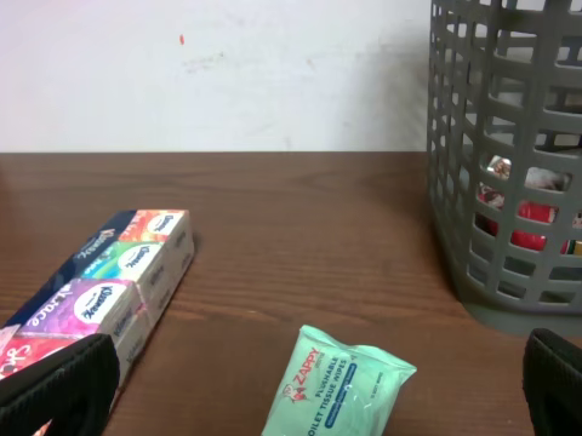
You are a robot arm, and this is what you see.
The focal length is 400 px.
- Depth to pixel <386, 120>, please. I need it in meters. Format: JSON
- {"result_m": 0.583}
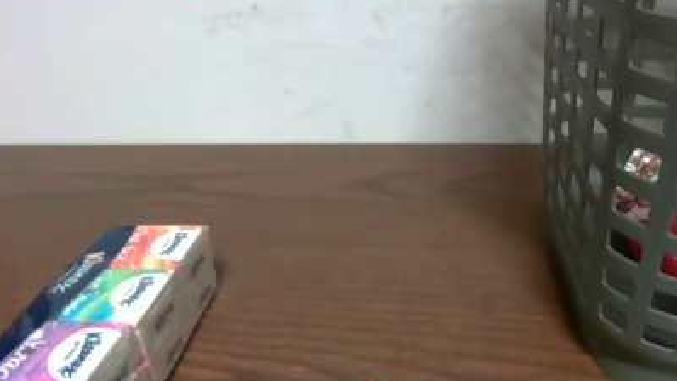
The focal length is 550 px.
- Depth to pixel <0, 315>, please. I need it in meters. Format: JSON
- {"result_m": 0.393}
